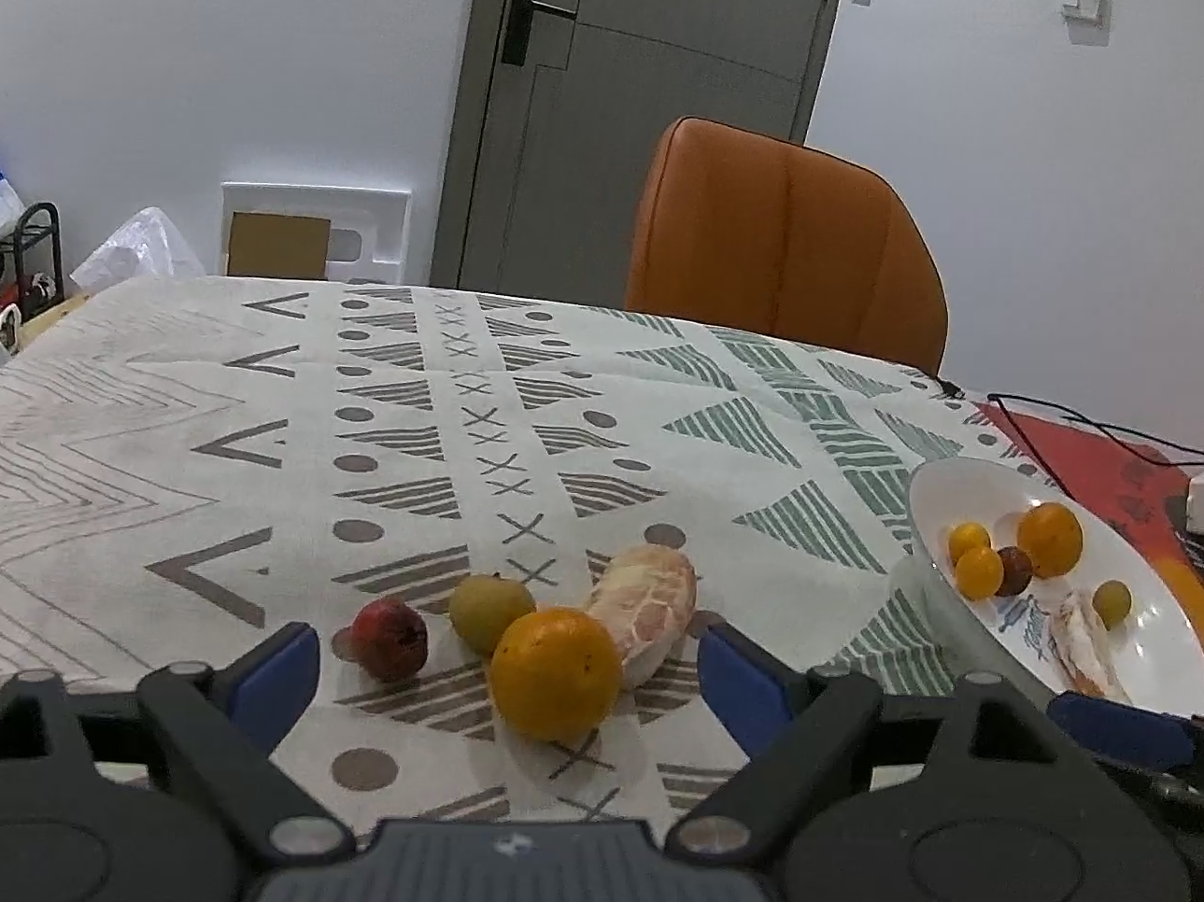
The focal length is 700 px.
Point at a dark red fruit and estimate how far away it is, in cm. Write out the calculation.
Pixel: (390, 639)
Endpoints: (358, 612), (417, 672)
Span in the image = √((417 - 358)² + (672 - 612)²) = 84 px
Real span ≈ 2.5 cm
Depth = focal length × real span / span in the image = 700 × 2.5 / 84 = 20.8 cm
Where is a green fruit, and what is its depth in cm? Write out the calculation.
Pixel: (488, 613)
Endpoints: (459, 636), (513, 580)
Span in the image = √((513 - 459)² + (636 - 580)²) = 78 px
Real span ≈ 2.5 cm
Depth = focal length × real span / span in the image = 700 × 2.5 / 78 = 22.4 cm
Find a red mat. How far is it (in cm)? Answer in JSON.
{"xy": [1098, 461], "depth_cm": 51.0}
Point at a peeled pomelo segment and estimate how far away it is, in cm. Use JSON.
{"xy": [647, 611], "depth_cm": 22.4}
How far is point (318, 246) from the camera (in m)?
1.54
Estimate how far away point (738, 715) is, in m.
0.12
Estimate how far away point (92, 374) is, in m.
0.32
